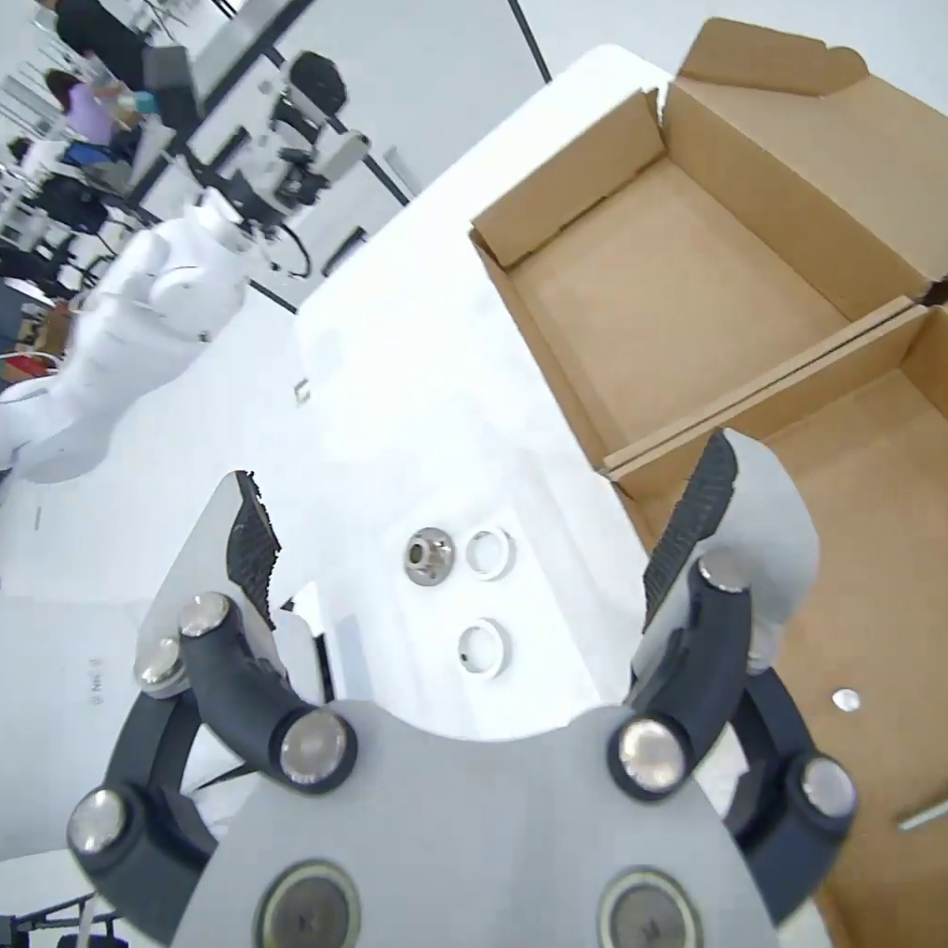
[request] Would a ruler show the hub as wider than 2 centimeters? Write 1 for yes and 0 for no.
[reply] 1
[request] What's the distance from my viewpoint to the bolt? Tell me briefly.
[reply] I'd say 20.4 centimeters.
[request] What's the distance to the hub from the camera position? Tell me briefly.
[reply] The depth is 41.5 centimeters.
